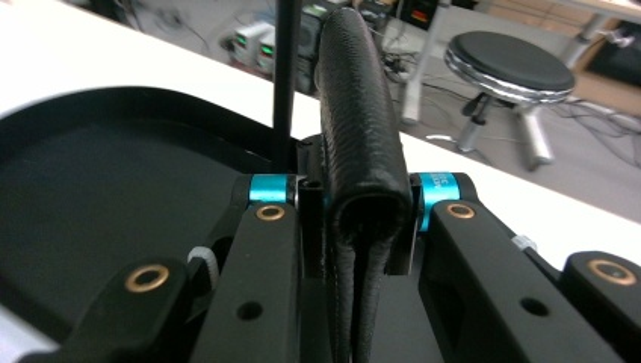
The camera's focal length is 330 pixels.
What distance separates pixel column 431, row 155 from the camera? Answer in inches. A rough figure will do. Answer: 12 in.
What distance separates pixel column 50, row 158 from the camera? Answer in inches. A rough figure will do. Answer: 8 in.
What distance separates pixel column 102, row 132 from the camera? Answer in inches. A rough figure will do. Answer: 9 in.
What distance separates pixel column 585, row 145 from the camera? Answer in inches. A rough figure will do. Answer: 62 in.
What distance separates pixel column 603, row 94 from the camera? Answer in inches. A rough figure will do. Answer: 72 in.
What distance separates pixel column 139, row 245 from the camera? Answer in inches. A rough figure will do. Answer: 7 in.
